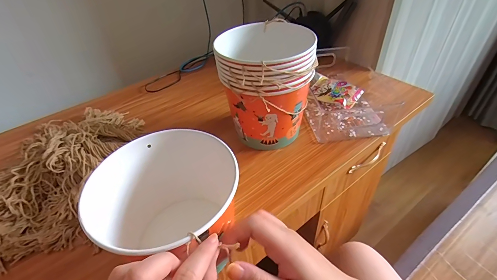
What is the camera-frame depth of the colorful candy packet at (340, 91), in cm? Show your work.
Edge pixels: (311, 81), (360, 97)
True size across the view: about 12.1 cm
Apparent size = sqrt((360 - 311)^2 + (97 - 81)^2) = 52 px
Focal length: about 260 px
Distance from the camera = focal length * true size / apparent size = 260 * 12.1 / 52 = 60.5 cm
